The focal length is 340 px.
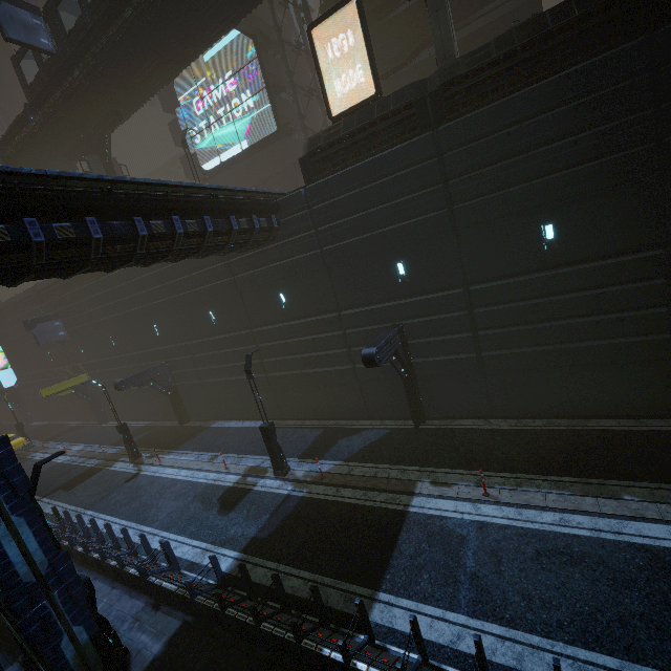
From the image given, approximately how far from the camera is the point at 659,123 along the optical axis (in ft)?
32.3

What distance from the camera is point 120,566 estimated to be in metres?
10.9

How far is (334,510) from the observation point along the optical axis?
11953 millimetres

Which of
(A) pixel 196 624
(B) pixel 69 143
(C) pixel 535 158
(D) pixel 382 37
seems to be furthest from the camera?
(B) pixel 69 143

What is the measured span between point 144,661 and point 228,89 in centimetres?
3372

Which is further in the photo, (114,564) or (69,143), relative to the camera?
(69,143)

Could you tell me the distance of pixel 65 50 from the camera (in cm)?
2025

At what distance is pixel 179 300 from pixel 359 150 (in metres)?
14.4

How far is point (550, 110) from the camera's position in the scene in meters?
10.8

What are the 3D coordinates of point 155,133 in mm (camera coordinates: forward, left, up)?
(37844, 20282, 22765)

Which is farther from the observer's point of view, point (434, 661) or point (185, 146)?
point (185, 146)

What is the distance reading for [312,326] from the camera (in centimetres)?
1745

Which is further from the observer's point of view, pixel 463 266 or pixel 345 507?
pixel 463 266

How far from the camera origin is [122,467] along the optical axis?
67.7ft

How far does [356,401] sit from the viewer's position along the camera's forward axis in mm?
17891

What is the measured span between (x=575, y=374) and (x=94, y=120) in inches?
1361

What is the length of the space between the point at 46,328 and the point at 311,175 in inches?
1061

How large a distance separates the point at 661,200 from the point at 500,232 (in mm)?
4435

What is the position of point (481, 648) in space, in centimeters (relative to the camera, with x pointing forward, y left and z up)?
(603, -263, -562)

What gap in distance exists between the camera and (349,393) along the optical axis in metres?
18.0

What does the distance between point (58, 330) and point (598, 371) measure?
3703 centimetres

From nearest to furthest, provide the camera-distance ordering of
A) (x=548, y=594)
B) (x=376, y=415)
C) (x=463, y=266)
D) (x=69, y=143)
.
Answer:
(x=548, y=594)
(x=463, y=266)
(x=376, y=415)
(x=69, y=143)

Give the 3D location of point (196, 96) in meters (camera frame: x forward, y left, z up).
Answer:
(28.45, 11.78, 20.23)
